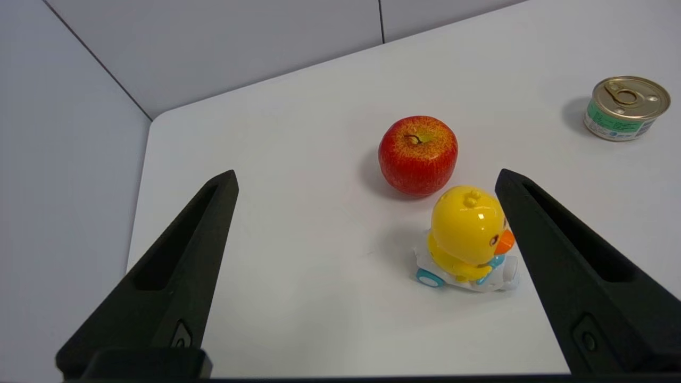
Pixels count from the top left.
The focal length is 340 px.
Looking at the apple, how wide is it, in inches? Around 3.0 inches
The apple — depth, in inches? Around 13.2 inches
